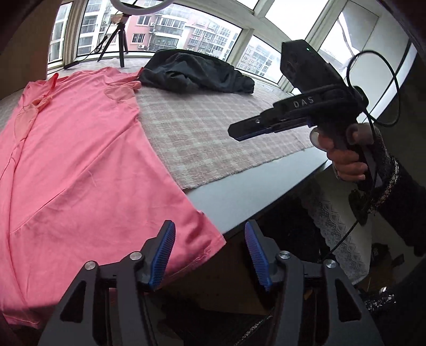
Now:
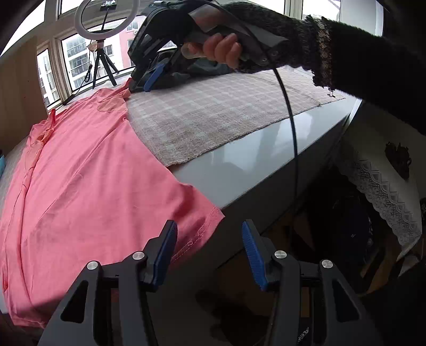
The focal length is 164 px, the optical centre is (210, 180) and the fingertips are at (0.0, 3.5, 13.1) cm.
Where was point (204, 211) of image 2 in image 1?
[211, 235]
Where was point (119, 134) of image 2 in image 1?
[133, 137]
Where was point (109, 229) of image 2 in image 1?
[127, 240]
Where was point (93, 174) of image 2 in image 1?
[104, 176]
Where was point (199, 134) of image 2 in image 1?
[206, 160]
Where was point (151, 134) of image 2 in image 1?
[164, 146]
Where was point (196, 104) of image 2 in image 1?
[203, 124]
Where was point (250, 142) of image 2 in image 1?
[246, 179]
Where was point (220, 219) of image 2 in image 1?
[223, 244]
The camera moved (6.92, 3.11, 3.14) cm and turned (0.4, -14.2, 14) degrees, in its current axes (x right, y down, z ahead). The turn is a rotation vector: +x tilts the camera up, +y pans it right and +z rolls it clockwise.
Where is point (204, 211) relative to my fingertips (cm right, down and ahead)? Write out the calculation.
In image 1: (211, 235)
Lens distortion: small
Corrected for the turn = (211, 235) rotated by (-0.4, 14.2, -14) degrees = (267, 232)
Parallax in x = 267 - 204 = 63 px
Pixels from centre = 267 - 210 = 57 px
Depth = (focal length · move right - pixels from centre · move ahead) / parallax = (164 · 6.92 - 57 · 3.14) / 63 = (1134.88 - 178.98) / 63 = 955.9 / 63 = 15.2 cm
Right of the camera = (x - centre x) · depth / focal length = (204 - 210) · 15.2 / 164 = -0.6 cm
Down from the camera = (y - centre y) · depth / focal length = (211 - 180) · 15.2 / 164 = 2.9 cm
Offset = (right, down, depth) - fingertips = (-0.6, 2.9, 15.2) - (0.0, 3.5, 13.1) = (-0.6, -0.6, 2.1) cm
Would closing now pinch that exact spot? no
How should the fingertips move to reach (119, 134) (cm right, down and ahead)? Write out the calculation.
In image 1: (133, 137)
Lens distortion: too large to triangulate
Depth by eye ≈ 22.5 cm
Right of the camera ≈ -14.5 cm
Down from the camera ≈ -7.4 cm
Offset = (right, down, depth) - fingertips = (-14.5, -7.4, 22.5) - (0.0, 3.5, 13.1) = (-14.5, -10.9, 9.4) cm
Would closing now pinch that exact spot? no
